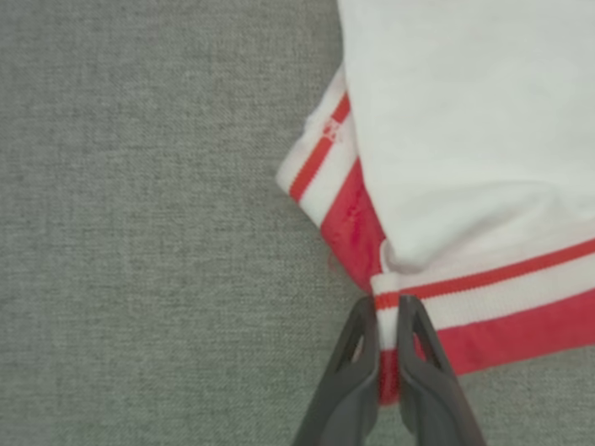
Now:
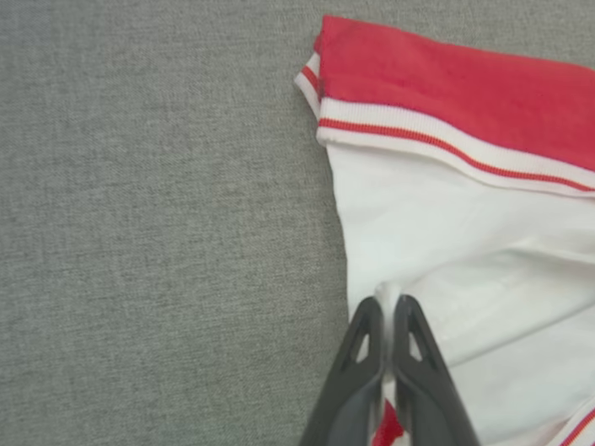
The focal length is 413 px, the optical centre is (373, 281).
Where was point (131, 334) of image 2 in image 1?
[131, 335]
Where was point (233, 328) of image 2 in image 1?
[255, 346]
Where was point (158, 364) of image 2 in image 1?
[159, 378]
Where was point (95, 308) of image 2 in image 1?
[95, 297]
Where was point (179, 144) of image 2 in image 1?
[219, 103]
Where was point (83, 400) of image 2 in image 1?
[69, 407]
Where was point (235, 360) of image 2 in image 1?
[251, 388]
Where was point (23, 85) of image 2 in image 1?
[53, 19]
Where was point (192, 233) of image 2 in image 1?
[220, 219]
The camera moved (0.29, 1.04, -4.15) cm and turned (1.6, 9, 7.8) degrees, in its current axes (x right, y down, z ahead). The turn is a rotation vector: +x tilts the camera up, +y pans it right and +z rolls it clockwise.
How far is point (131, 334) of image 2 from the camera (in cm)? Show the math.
Same point in image 1: (131, 335)
Lens distortion: small
Without the rotation = (131, 335) rotated by (-1.6, -9, -7.8) degrees = (45, 395)
Disparity in x = 45 - 131 = -86 px
Pixels from centre = 45 - 373 = -328 px
Depth = (focal length * move right - pixels from centre * move ahead) / disparity = (413 * 0.29 - (-328) * (-4.15)) / (-86) = (119.77 - 1361.2) / (-86) = -1241.43 / (-86) = 14.4 cm
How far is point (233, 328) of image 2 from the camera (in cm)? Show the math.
Same point in image 1: (255, 346)
Lens distortion: small
Without the rotation = (255, 346) rotated by (-1.6, -9, -7.8) degrees = (192, 383)
Disparity in y = 383 - 328 = 55 px
Pixels from centre = 383 - 281 = 102 px
Depth = (focal length * move down - pixels from centre * move ahead) / disparity = (413 * 1.04 - 102 * (-4.15)) / 55 = (429.52 - (-423.3)) / 55 = 852.82 / 55 = 15.5 cm
